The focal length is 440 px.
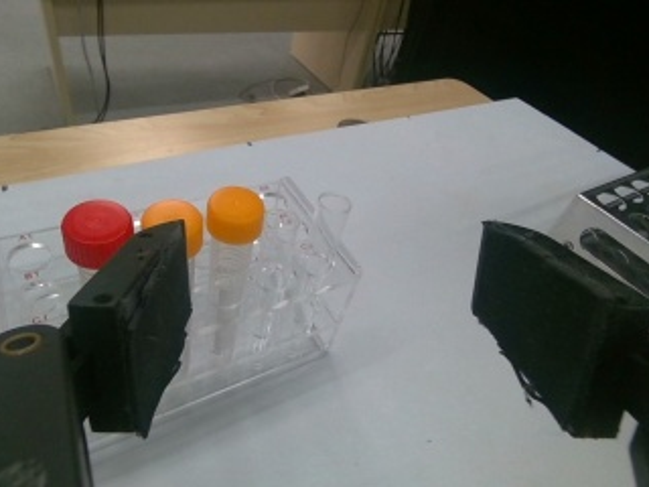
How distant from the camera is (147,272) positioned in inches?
2.96

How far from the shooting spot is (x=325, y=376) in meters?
0.253

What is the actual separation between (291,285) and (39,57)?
7.073 feet

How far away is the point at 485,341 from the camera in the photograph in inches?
11.73

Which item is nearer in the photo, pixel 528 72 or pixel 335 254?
pixel 335 254

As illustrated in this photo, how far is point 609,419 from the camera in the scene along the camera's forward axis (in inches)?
2.94

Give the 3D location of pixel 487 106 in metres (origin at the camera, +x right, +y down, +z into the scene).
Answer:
(0.204, -0.172, 0.571)

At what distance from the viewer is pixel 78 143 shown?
38.6 cm

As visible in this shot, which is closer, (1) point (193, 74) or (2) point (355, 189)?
(2) point (355, 189)

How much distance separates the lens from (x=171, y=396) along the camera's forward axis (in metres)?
0.222

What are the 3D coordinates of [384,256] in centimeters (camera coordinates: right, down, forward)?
(4.4, 1.0, 33.5)

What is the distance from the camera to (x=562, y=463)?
248 millimetres

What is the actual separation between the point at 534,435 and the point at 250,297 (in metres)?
0.183

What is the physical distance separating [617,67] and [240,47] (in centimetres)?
180.0

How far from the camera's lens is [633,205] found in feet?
1.029

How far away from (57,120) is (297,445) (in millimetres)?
1679

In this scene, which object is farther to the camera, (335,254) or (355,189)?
(355,189)
